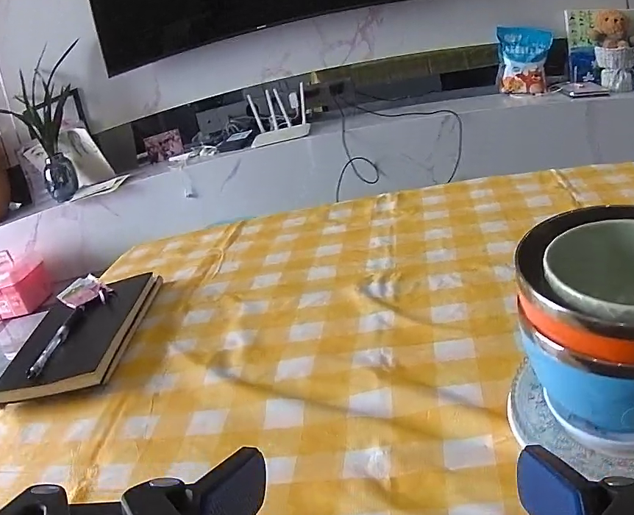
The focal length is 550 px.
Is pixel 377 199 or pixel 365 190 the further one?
pixel 365 190

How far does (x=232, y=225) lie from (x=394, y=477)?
1.793ft

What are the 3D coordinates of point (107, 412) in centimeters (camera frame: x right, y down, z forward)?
(-18.2, 12.6, 43.3)

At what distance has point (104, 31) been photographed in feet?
5.851

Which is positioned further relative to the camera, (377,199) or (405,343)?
(377,199)

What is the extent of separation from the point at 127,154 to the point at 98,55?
428 mm

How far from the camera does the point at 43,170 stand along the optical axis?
1982 mm

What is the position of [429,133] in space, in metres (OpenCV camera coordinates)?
(0.346, -0.396, 1.682)

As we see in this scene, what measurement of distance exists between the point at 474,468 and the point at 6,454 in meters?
0.396

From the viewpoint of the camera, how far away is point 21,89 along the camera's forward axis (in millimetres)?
1974

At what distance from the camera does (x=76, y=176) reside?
2.003 meters

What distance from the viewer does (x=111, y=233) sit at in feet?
6.356

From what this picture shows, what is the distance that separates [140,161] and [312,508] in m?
2.035

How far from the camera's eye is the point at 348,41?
1823 mm

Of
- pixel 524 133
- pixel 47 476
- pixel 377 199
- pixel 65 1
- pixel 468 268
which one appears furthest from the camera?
pixel 65 1

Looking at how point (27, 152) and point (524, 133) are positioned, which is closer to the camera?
point (524, 133)

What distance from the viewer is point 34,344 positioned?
54.2 centimetres

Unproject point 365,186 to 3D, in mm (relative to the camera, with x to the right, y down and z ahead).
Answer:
(153, -231, 1773)

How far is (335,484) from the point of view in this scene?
307 millimetres

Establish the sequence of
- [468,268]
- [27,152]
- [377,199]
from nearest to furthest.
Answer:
1. [468,268]
2. [377,199]
3. [27,152]

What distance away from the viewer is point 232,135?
1.936 m

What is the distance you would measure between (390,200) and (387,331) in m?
0.319

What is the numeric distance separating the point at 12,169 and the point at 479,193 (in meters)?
2.146
